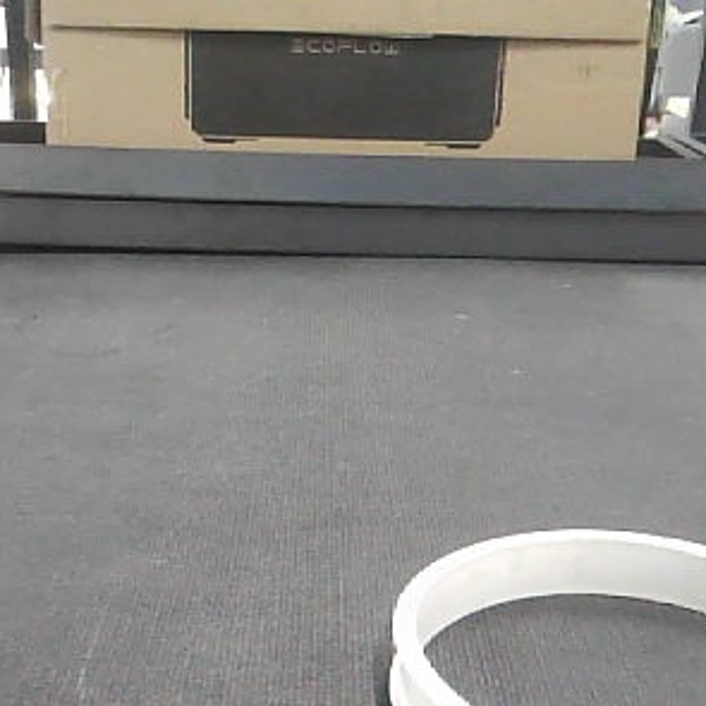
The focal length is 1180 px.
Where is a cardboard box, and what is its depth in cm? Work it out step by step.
Position in the image: (374, 77)
Opposite edges: (49, 78), (642, 78)
Span in the image = 642 - 49 = 593 px
Real span ~ 46.8 cm
Depth = focal length * real span / span in the image = 1180 * 46.8 / 593 = 93.1 cm
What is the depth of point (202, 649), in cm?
41.2
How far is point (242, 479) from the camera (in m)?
0.549
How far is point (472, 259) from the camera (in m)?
0.957
